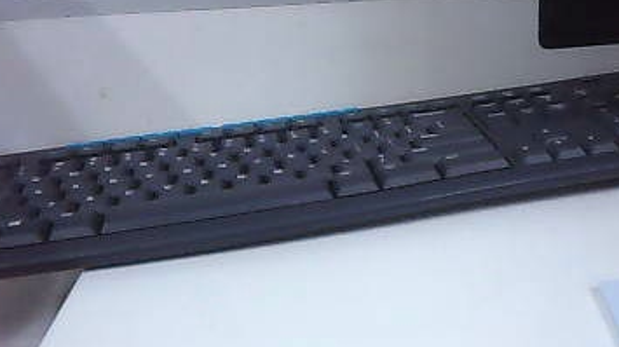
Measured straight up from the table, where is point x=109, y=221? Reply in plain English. It's 0.022 m up.
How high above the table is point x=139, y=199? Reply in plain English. Its height is 0.023 m.
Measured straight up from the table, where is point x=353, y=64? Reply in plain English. It's 0.028 m up.
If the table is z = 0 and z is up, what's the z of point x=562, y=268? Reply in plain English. Its height is 0.000 m.
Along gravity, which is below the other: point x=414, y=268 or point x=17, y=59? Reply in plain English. It's point x=414, y=268.
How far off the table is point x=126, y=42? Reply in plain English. It's 0.054 m up.
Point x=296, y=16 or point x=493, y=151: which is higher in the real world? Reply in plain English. Point x=296, y=16 is higher.
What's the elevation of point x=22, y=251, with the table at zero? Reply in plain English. Its height is 0.017 m.
